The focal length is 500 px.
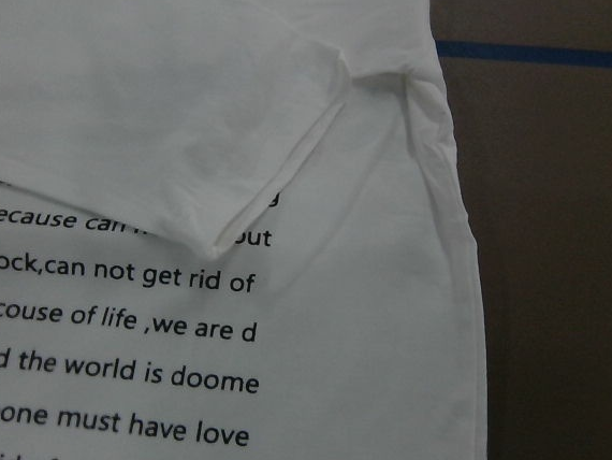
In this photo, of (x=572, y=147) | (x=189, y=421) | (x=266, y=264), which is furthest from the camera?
(x=572, y=147)

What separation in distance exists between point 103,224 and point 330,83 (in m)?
0.13

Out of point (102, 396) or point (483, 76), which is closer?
point (102, 396)

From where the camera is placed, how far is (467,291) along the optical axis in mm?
234

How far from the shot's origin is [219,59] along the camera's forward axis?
0.26m

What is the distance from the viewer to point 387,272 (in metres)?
0.24

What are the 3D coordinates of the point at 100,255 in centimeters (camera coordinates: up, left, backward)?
(-1.2, 9.5, -23.1)

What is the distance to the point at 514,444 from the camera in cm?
21.7

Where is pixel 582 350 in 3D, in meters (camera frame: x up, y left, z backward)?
(-0.056, -0.128, -0.228)

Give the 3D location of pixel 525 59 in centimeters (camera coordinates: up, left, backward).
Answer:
(9.2, -11.9, -26.9)

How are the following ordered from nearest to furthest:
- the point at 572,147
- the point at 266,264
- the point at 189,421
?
the point at 189,421, the point at 266,264, the point at 572,147

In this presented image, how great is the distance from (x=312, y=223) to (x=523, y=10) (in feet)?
0.56

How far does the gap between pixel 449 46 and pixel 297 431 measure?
211 millimetres

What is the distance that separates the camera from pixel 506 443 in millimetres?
217

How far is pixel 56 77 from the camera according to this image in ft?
0.84

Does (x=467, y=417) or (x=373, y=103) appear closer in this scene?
(x=467, y=417)

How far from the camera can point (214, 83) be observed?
25.9 centimetres

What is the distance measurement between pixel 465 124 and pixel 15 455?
0.26m

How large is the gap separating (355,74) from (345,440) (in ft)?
0.59

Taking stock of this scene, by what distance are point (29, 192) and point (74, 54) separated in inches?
3.08

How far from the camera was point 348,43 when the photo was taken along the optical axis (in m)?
0.27

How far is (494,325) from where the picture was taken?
231 millimetres
